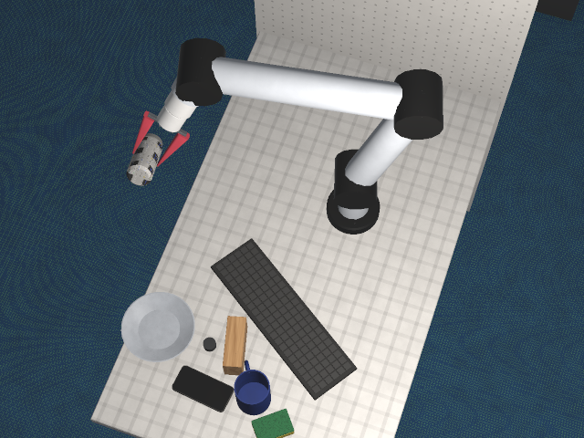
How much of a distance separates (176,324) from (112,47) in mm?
1508

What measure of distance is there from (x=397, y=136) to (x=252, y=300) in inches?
23.93

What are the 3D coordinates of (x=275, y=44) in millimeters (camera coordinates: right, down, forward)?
(-47, -490, 3063)

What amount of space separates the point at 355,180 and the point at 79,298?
4.162 feet

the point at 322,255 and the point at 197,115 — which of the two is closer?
the point at 322,255

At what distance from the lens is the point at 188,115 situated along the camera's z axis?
2505 millimetres

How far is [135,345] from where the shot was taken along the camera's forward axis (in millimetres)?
2687

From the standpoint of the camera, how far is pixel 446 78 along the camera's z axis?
2971 millimetres

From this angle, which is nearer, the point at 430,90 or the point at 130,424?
the point at 430,90

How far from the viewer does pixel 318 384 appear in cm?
263.8

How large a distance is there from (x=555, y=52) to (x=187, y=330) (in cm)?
188.1

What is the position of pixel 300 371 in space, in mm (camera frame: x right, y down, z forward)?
(21, 371, 2651)

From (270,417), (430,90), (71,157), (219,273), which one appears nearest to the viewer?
(430,90)

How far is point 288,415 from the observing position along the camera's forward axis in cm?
259.4

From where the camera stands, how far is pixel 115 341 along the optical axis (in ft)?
11.294

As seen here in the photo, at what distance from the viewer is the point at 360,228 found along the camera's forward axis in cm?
279.0

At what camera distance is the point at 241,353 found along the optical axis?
261.4cm
